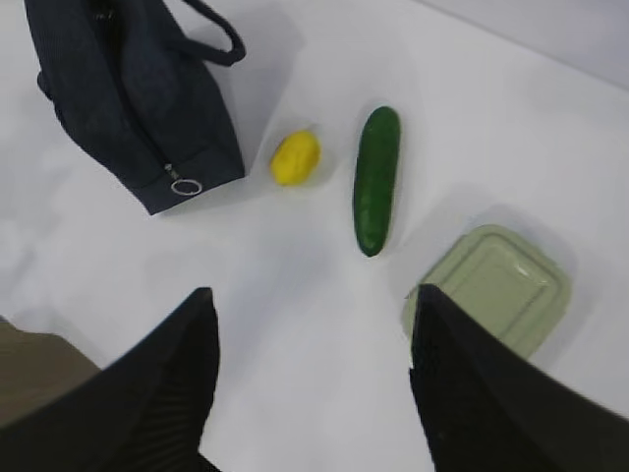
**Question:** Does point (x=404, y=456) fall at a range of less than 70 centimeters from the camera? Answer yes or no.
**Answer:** yes

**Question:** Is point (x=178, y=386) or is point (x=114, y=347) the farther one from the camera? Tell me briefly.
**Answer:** Between point (x=178, y=386) and point (x=114, y=347), the object deeper in the scene is point (x=114, y=347).

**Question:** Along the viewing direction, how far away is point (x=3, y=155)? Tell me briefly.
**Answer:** The camera sees point (x=3, y=155) at a depth of 61.7 centimeters.

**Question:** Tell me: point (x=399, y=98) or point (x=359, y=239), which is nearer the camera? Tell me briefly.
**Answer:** Depth-wise, of point (x=399, y=98) and point (x=359, y=239), the nearer is point (x=359, y=239).

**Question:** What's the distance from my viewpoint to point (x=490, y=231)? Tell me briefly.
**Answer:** Point (x=490, y=231) lies at roughly 45.6 centimeters from the camera.

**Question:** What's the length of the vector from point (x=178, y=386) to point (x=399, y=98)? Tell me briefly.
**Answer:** The distance from point (x=178, y=386) to point (x=399, y=98) is 52.8 centimeters.

